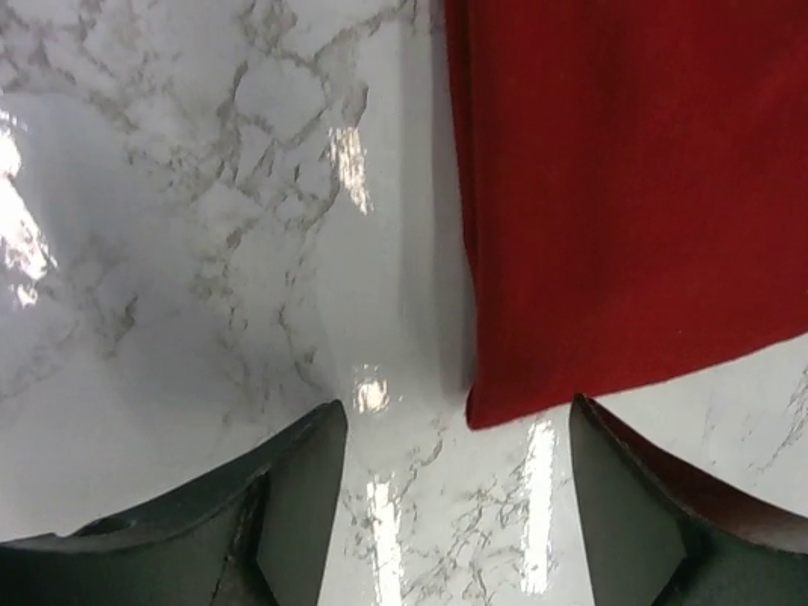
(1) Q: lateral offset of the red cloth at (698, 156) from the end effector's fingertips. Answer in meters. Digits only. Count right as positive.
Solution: 0.066
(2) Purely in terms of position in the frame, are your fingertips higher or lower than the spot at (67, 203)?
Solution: lower
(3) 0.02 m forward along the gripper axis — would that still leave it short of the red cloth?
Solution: yes
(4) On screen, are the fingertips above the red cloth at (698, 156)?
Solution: no
